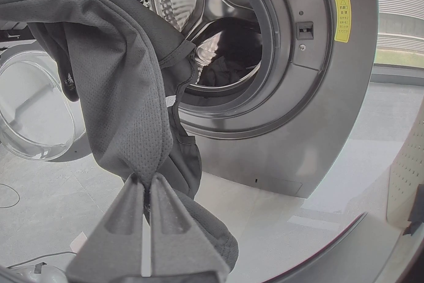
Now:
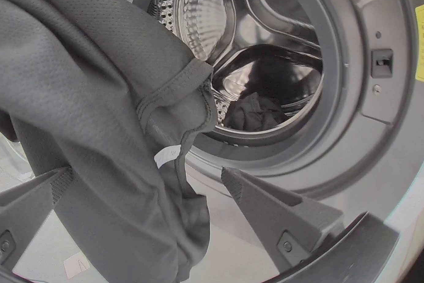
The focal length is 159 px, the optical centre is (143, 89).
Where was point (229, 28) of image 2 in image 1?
[199, 4]
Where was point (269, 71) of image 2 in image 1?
[234, 39]
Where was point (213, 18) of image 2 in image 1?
out of view
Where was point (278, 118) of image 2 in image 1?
[241, 75]
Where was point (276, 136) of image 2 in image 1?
[239, 87]
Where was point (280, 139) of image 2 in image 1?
[242, 89]
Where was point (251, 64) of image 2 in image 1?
[219, 34]
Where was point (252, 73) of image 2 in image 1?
[221, 41]
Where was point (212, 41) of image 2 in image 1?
[185, 15]
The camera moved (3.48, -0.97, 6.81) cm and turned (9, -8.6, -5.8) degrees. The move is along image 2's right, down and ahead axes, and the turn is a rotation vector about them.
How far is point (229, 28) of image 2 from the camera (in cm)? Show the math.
Same point in image 1: (199, 4)
Lens distortion: too large to triangulate
Depth ≈ 37.7 cm
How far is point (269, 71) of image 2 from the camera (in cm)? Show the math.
Same point in image 1: (234, 39)
Lens distortion: too large to triangulate
Depth ≈ 36.0 cm
